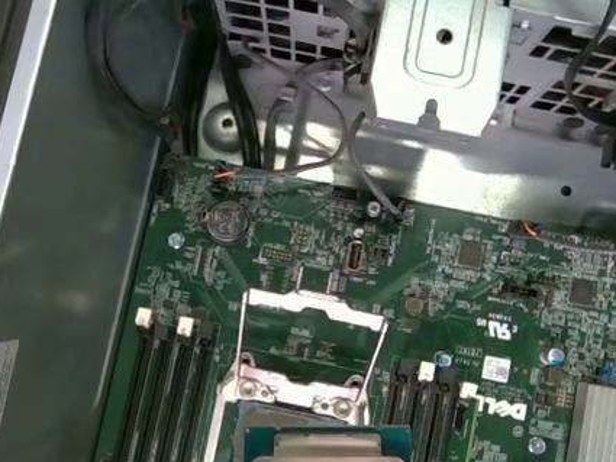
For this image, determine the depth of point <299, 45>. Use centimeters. Maybe 29.0 centimeters.
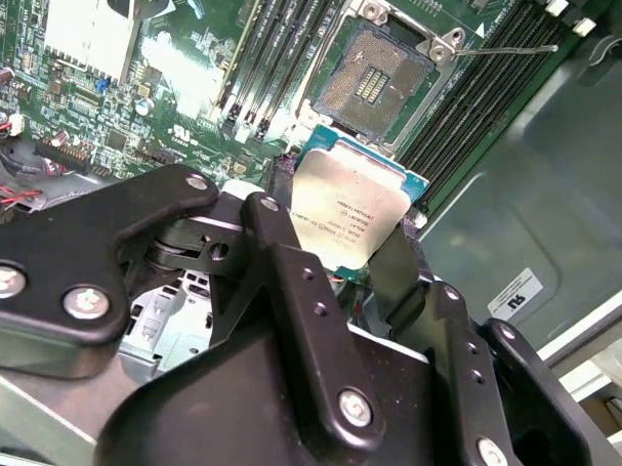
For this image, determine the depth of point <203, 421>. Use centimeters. Maybe 5.6 centimeters.
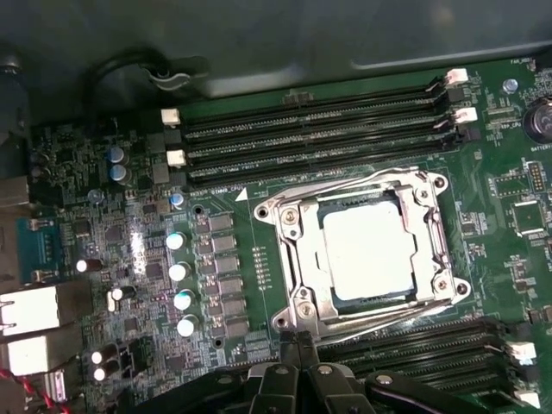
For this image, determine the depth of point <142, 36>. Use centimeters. Maybe 12.8 centimeters.
